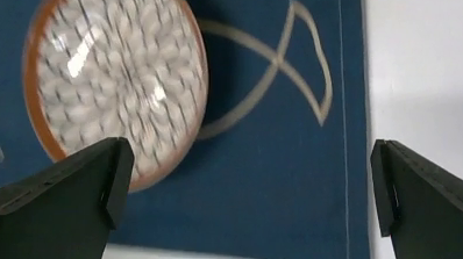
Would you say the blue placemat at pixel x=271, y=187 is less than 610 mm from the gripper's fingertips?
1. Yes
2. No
1. Yes
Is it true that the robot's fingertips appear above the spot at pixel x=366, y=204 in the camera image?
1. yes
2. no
1. yes
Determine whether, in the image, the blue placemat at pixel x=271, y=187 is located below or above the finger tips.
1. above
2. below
2. below
